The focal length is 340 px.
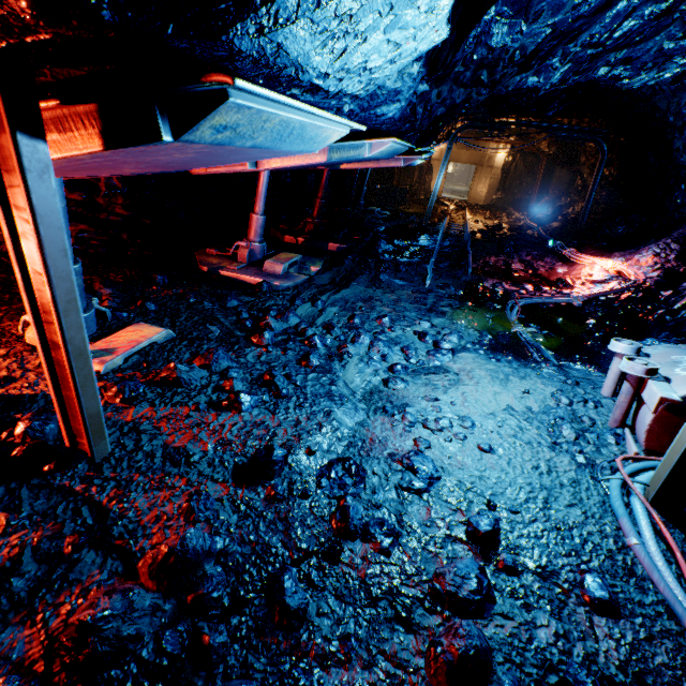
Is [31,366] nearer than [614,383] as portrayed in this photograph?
Yes

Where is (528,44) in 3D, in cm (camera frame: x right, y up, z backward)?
(243, 389, -447)

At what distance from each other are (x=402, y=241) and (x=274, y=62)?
9036mm

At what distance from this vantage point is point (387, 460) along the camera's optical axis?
2619 millimetres

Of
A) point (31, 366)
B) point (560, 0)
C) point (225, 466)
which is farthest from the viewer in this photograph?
point (560, 0)

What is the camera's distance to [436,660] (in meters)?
1.54

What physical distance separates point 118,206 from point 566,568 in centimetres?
715

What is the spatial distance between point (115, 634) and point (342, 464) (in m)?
1.43

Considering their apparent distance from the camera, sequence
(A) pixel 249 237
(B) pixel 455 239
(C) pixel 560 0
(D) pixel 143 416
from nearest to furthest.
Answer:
1. (D) pixel 143 416
2. (C) pixel 560 0
3. (A) pixel 249 237
4. (B) pixel 455 239

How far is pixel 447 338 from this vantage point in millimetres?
4703

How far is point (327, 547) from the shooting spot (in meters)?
2.00

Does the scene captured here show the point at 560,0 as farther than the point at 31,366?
Yes

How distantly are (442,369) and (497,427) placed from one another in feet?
3.45

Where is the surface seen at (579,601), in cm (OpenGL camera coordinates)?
(131, -143, -189)

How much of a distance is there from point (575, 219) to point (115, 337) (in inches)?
592

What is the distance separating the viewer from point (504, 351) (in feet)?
15.3

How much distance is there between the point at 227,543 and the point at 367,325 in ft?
11.0

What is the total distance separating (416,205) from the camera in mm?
18500

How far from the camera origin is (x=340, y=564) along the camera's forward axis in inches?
75.7

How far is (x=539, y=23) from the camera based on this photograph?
4.27 metres

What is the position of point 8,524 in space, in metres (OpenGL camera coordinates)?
(-1.71, -0.93, -1.75)

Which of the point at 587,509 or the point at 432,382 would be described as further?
the point at 432,382

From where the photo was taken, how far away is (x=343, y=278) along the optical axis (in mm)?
6387
